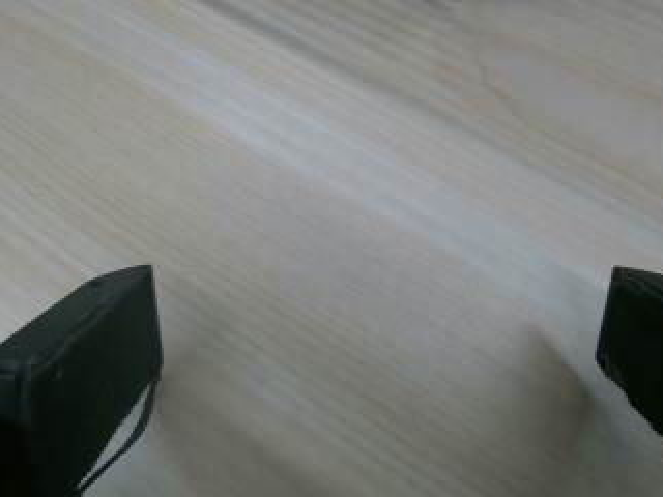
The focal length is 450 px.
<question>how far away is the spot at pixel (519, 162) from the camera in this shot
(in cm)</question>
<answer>12.5 centimetres</answer>
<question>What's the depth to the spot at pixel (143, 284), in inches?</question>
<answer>3.0 inches</answer>
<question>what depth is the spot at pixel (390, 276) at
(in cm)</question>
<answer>11.1 centimetres</answer>
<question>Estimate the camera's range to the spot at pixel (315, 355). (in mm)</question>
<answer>103 millimetres</answer>
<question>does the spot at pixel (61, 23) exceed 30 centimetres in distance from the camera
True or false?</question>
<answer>False</answer>
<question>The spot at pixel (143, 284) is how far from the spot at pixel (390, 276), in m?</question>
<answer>0.058 metres</answer>
